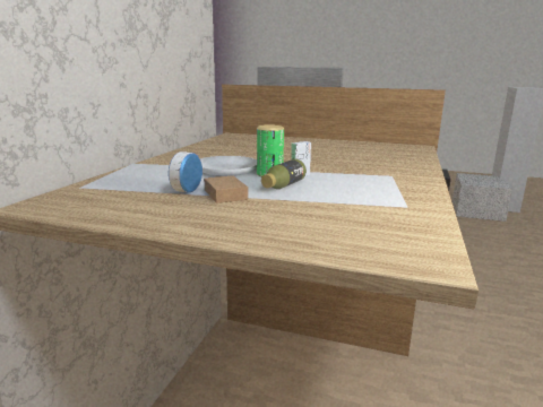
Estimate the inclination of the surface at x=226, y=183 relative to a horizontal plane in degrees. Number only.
1
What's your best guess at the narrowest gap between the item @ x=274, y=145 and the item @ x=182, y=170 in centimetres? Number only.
16
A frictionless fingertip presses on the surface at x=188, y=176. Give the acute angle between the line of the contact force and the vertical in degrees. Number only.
90
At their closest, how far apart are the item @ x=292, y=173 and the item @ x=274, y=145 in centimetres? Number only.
2
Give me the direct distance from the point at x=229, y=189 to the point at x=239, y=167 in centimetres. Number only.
29
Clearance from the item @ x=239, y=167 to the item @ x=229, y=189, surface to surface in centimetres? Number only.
8
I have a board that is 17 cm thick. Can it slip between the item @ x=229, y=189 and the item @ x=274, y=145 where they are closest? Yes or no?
No.
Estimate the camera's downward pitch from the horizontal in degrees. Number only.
18
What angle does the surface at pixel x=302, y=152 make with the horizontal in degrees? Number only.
90
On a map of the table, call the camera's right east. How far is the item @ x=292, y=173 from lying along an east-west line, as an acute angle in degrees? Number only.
58
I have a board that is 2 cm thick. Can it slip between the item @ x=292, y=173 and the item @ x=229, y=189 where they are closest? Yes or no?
Yes.
